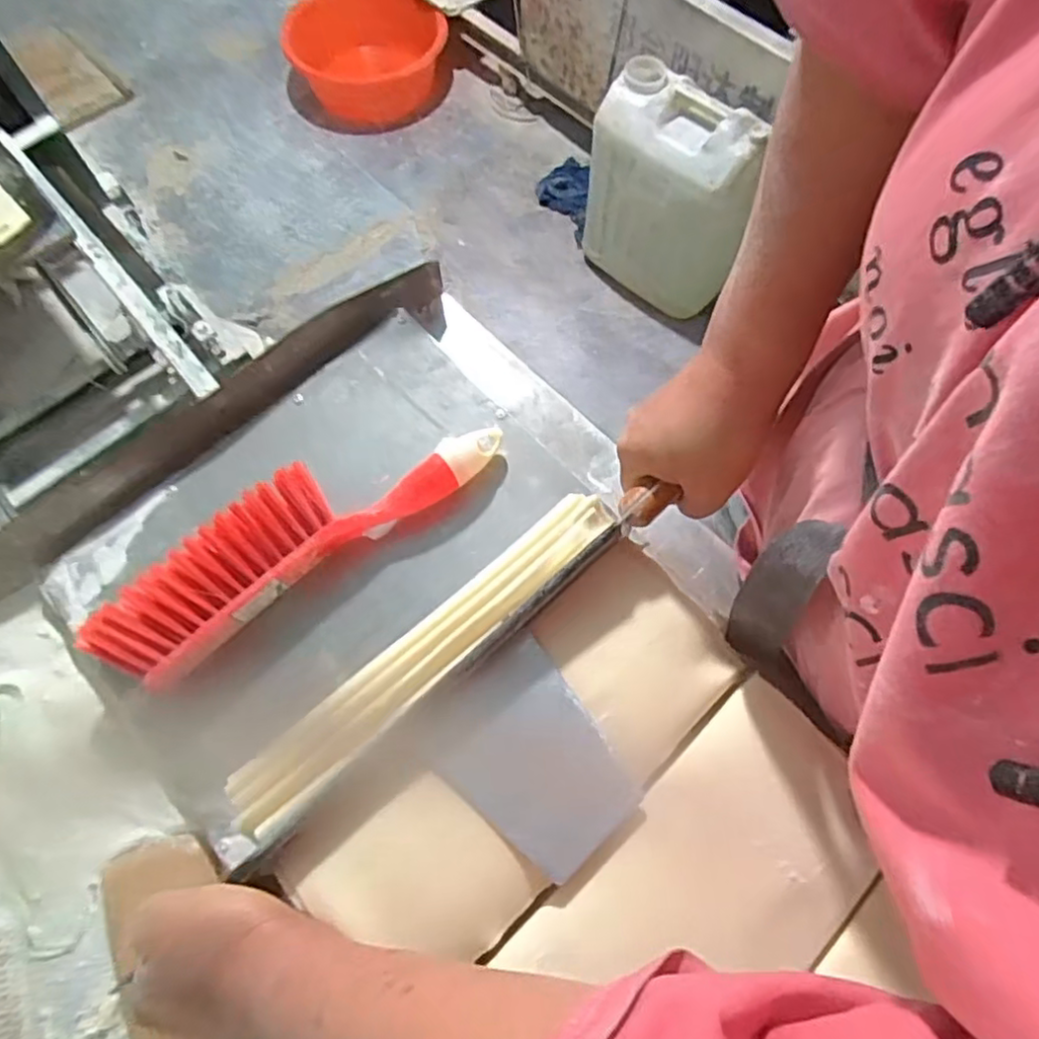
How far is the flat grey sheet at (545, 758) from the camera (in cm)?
34.3
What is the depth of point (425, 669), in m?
0.360
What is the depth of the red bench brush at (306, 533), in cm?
47.4
